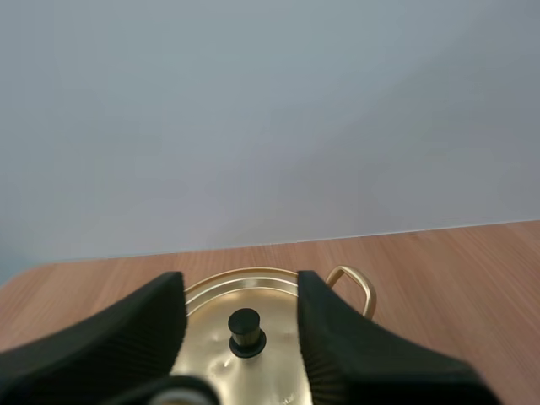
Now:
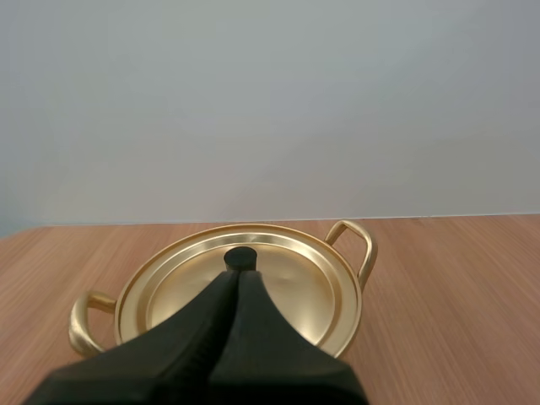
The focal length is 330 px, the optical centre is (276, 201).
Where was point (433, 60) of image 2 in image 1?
[424, 82]
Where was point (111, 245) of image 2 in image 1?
[116, 282]
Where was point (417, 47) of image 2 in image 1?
[407, 71]
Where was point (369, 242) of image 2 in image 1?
[367, 291]
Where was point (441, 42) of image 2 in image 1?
[431, 65]
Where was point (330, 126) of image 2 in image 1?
[323, 152]
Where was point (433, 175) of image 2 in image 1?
[429, 192]
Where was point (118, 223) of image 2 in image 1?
[120, 256]
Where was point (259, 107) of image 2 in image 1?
[251, 139]
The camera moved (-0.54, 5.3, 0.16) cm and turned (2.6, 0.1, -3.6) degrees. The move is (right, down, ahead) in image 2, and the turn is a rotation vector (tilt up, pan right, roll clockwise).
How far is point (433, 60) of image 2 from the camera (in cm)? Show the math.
Match in image 1: (424, 82)
Lens distortion: small
With the camera's turn undone = (424, 82) rotated by (-2.6, -0.1, 3.6) degrees = (428, 108)
Parallax in y = 108 - 60 = 48 px
Pixels from centre = 108 - 201 = -93 px
Depth = (focal length × move down - pixels from centre × move ahead) / parallax = (330 × 5.3 - (-93) × 0.16) / 48 = (1749 - (-14.88)) / 48 = 1763.88 / 48 = 36.7 cm
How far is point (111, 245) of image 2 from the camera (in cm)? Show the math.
Match in image 1: (116, 282)
Lens distortion: small
With the camera's turn undone = (116, 282) rotated by (-2.6, -0.1, 3.6) degrees = (108, 288)
Parallax in y = 288 - 245 = 43 px
Pixels from centre = 288 - 201 = 87 px
Depth = (focal length × move down - pixels from centre × move ahead) / parallax = (330 × 5.3 - 87 × 0.16) / 43 = (1749 - 13.92) / 43 = 1735.08 / 43 = 40.4 cm
